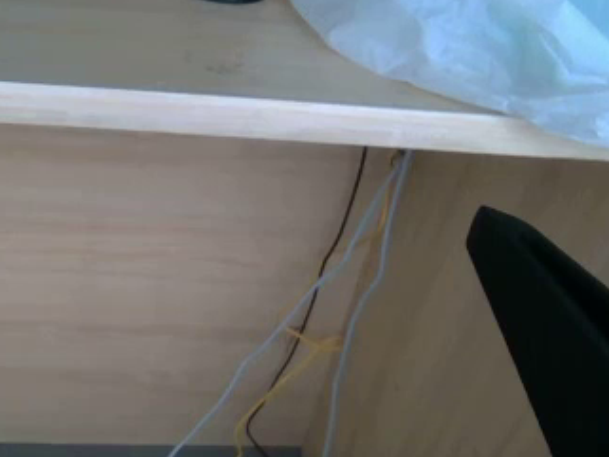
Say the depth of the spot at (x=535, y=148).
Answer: 0.293 m, roughly.
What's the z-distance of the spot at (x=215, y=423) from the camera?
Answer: The depth is 1.103 m.
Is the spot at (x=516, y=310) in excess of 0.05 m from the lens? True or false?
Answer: True
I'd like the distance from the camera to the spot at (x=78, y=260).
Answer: The camera is 0.844 m from the spot at (x=78, y=260).
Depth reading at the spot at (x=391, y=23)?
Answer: That's 0.302 m.
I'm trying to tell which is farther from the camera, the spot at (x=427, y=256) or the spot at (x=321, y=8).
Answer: It's the spot at (x=427, y=256).
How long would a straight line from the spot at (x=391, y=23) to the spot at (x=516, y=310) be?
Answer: Just about 0.210 m.
